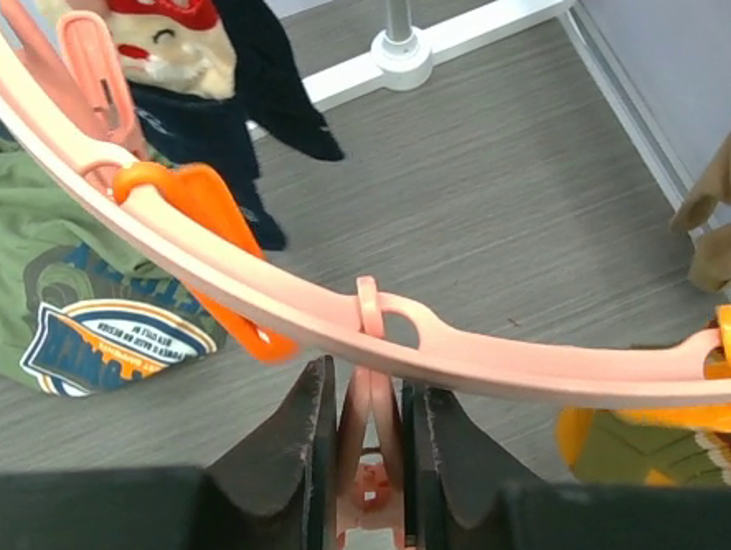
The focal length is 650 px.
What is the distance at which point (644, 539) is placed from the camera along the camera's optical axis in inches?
1.22

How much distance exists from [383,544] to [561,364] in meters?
0.392

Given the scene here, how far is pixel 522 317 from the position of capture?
515 mm

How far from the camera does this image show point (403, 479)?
0.401ft

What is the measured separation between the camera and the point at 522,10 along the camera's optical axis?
2.045 ft

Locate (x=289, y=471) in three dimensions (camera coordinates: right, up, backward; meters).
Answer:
(-0.010, -0.026, -0.084)

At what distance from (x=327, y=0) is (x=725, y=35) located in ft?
1.268

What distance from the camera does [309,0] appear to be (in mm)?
679

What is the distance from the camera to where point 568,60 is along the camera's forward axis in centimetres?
61.6

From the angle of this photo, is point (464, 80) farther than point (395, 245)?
Yes

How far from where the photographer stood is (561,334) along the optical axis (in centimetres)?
50.5

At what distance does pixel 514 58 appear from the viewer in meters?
0.625

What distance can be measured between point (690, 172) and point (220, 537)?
588 mm

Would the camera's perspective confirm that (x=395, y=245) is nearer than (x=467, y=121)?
Yes

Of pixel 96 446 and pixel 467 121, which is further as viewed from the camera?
pixel 467 121

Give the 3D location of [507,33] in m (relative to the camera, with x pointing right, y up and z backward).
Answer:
(0.138, 0.233, -0.632)

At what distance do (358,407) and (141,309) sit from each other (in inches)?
16.54
